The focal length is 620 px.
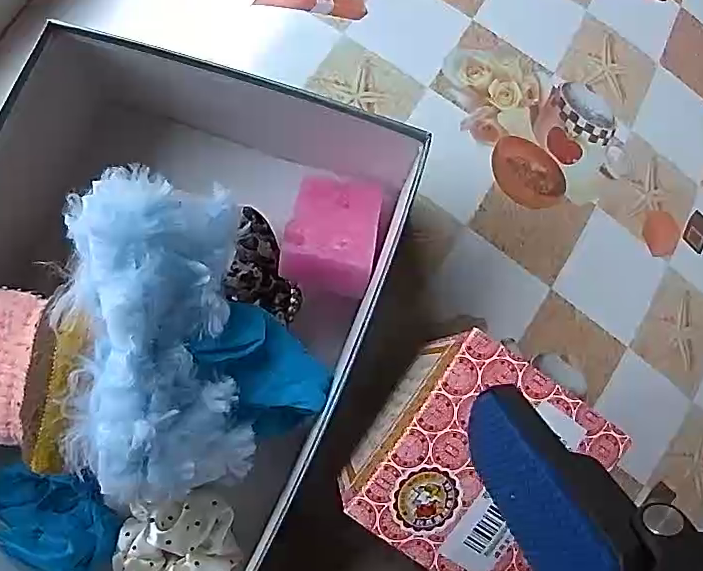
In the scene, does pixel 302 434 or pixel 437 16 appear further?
pixel 437 16

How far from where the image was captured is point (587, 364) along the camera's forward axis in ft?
1.17

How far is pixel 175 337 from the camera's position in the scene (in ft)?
0.75

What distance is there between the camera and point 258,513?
32.6 cm

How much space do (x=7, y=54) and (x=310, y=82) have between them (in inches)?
33.56

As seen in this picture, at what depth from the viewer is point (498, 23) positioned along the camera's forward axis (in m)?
0.38

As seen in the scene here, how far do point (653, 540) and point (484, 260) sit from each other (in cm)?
28.7

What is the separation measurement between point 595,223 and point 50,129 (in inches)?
13.07

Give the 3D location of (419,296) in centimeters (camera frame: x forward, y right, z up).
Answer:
(35.6, 4.0, -0.7)

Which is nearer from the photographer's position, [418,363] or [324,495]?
[418,363]

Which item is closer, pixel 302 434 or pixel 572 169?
pixel 302 434

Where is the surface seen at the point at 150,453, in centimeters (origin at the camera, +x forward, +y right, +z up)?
(22.3, -7.4, -6.6)

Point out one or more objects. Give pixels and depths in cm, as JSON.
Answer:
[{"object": "white dotted scrunchie", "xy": [179, 545], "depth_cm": 27.7}, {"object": "checkered tablecloth", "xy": [651, 27], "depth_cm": 38.8}, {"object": "pink sponge", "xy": [331, 233], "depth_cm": 30.9}, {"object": "pink patterned carton", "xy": [453, 473], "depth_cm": 19.9}]

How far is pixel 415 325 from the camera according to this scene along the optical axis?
1.162 ft

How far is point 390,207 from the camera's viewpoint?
336mm

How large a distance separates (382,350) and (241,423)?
0.385 feet

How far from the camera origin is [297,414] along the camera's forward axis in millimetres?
270

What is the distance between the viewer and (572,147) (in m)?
0.37
